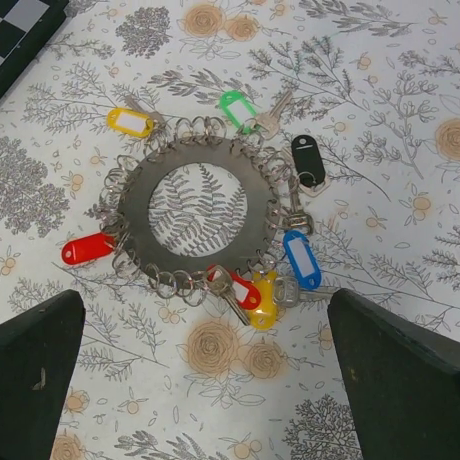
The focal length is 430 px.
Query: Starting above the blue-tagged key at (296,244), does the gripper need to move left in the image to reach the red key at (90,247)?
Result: yes
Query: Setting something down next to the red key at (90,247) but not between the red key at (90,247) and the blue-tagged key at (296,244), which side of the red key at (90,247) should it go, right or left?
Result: left
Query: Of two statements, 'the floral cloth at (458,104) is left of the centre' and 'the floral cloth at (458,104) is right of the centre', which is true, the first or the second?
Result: the second
